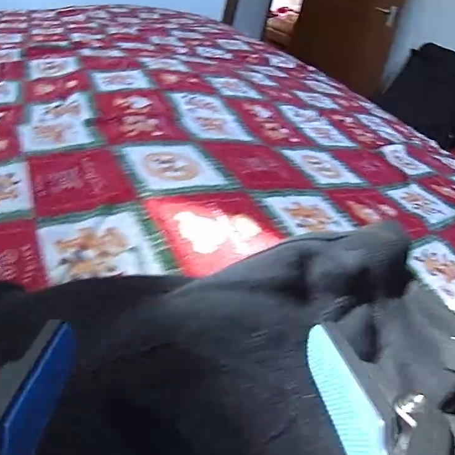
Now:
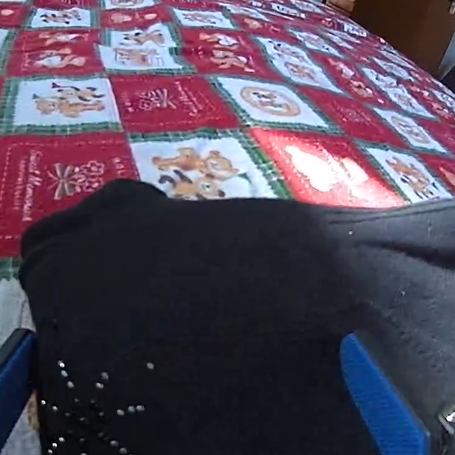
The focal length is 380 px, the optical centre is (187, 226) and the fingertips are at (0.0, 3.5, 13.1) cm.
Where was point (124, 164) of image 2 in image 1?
[31, 250]
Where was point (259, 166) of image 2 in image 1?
[149, 238]
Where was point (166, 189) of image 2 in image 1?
[64, 271]
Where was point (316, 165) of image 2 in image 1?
[205, 227]
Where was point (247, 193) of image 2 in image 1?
[132, 267]
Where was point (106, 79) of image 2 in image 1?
[24, 162]
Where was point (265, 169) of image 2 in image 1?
[155, 239]
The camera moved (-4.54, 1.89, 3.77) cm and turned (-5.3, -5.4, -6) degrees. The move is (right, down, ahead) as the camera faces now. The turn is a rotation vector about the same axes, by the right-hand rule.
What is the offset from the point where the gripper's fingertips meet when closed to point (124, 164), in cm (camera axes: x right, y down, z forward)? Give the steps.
In image 1: (31, 250)
Lens distortion: too large to triangulate
Depth by eye ≈ 20.9 cm
Right of the camera ≈ -3.6 cm
Down from the camera ≈ -3.5 cm
From the fingertips = (right, down, depth) − fingertips = (-3.6, -3.5, 20.9) − (0.0, 3.5, 13.1) = (-3.6, -7.0, 7.8) cm
Between the fingers? no
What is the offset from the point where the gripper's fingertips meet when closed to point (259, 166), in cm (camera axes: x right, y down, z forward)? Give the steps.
In image 1: (149, 238)
Lens distortion: small
Without the rotation = (149, 238) rotated by (5.3, 5.4, 6) degrees = (186, 201)
Shift in x = 186 − 259 = -73 px
Pixels from centre = 186 − 187 = -1 px
Depth = (focal length × move right − pixels from centre × move ahead) / shift = (380 × (-4.54) − (-1) × 3.77) / (-73) = (-1725.2 − (-3.77)) / (-73) = -1721.43 / (-73) = 23.6 cm
Right of the camera = (x − centre x) × depth / focal length = (259 − 187) × 23.6 / 380 = 4.5 cm
Down from the camera = (y − centre y) × depth / focal length = (166 − 226) × 23.6 / 380 = -3.7 cm
From the fingertips = (right, down, depth) − fingertips = (4.5, -3.7, 23.6) − (0.0, 3.5, 13.1) = (4.5, -7.2, 10.5) cm
Between the fingers? no
